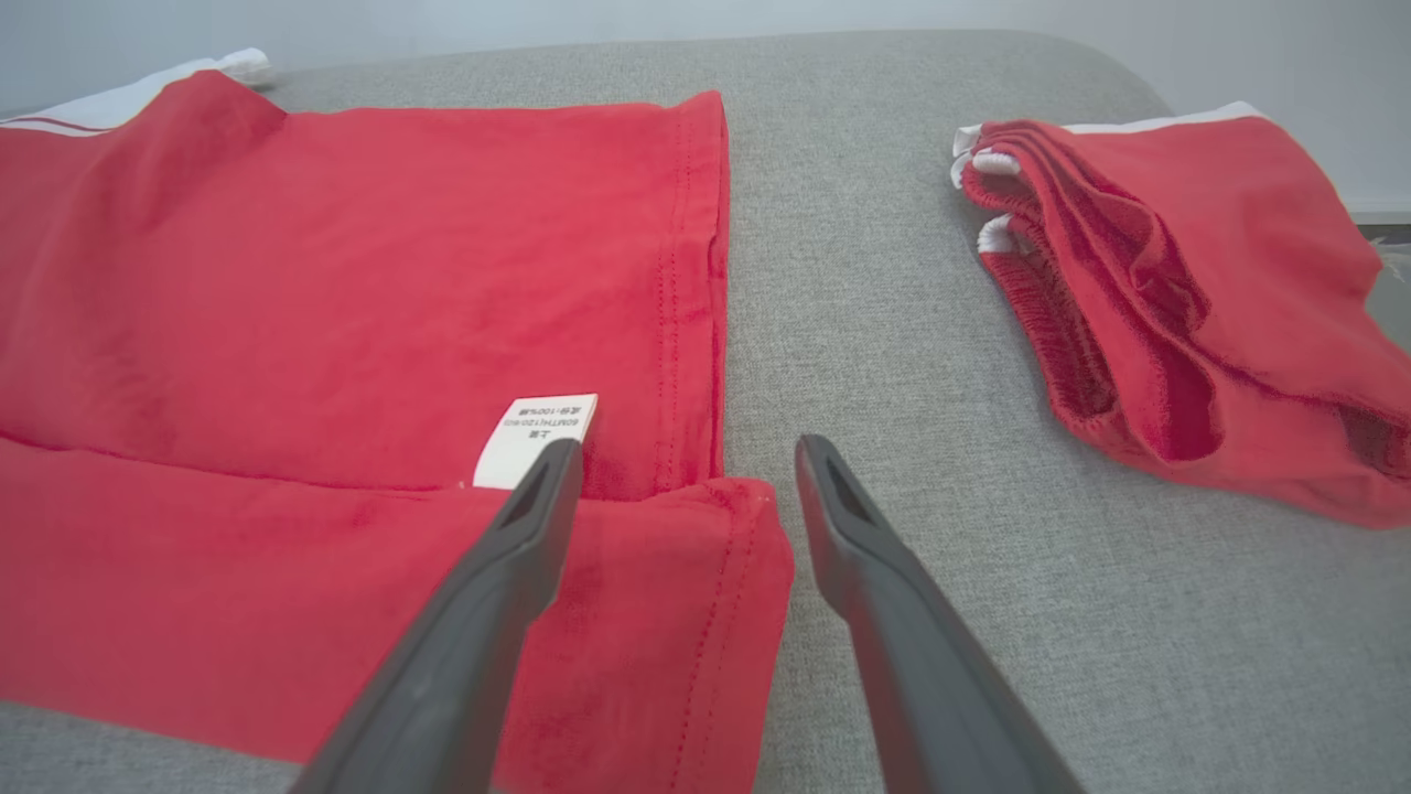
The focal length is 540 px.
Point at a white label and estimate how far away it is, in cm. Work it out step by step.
Location: (541, 420)
Edges: (474, 472), (585, 395)
Size in the image = sqrt((585 - 474)**2 + (472 - 395)**2) = 135 px
True size ~ 3.8 cm
Distance from the camera = focal length * true size / size in the image = 540 * 3.8 / 135 = 15.2 cm
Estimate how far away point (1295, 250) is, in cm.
17.3
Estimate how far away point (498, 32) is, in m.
0.42
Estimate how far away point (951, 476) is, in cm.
16.2
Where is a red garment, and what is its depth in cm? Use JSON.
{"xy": [1187, 268], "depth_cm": 13.2}
